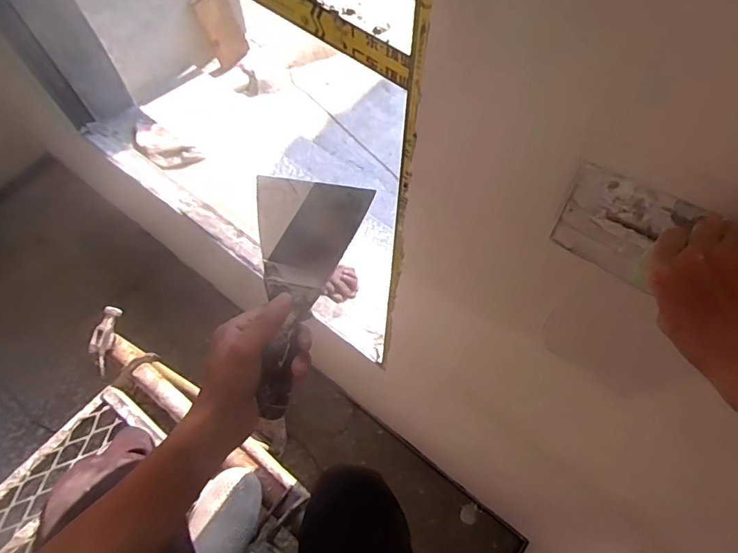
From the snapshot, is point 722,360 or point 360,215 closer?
point 722,360

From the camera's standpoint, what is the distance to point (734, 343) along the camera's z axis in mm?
324

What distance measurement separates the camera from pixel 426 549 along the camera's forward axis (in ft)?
8.09

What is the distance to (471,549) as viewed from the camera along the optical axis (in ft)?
7.99

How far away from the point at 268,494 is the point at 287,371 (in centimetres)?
52.0

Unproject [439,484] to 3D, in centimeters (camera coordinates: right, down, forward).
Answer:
(37.6, 111.3, 253.8)

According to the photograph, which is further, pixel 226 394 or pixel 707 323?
pixel 226 394

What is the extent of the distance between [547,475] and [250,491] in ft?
4.32

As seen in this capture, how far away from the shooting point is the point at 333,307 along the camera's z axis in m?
1.76

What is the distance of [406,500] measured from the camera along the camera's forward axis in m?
2.53

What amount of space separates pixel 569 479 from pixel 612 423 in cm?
30.1

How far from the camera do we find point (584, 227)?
0.47 meters

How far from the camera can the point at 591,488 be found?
5.210 feet

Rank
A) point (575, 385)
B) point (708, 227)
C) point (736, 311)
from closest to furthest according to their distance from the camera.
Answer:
1. point (736, 311)
2. point (708, 227)
3. point (575, 385)

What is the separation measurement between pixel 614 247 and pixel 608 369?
1.25 m

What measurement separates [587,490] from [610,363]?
45.9cm

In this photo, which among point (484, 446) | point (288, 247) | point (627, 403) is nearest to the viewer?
point (288, 247)

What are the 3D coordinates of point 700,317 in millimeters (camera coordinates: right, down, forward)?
(238, 30, 339)

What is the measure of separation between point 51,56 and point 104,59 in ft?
0.92

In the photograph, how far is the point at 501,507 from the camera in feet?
6.47

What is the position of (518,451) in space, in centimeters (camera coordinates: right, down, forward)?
(59.1, 69.7, 187.5)

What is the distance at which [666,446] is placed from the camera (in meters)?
1.35

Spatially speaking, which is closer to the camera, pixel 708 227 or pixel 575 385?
pixel 708 227
